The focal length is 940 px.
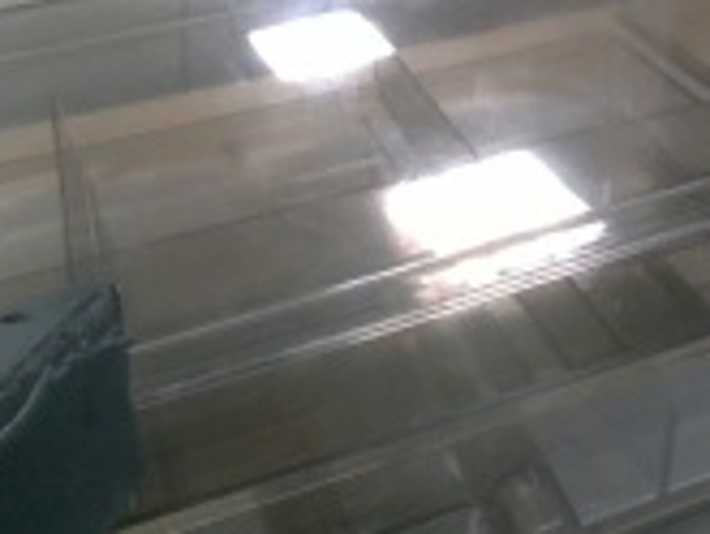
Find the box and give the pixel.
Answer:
(398, 152)

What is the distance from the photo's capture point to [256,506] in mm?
123

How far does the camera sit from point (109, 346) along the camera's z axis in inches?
3.55

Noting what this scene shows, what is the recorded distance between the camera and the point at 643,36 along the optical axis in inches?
9.37

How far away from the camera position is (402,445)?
12.4 centimetres

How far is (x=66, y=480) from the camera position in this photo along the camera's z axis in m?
0.082

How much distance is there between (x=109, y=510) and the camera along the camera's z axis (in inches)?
3.48
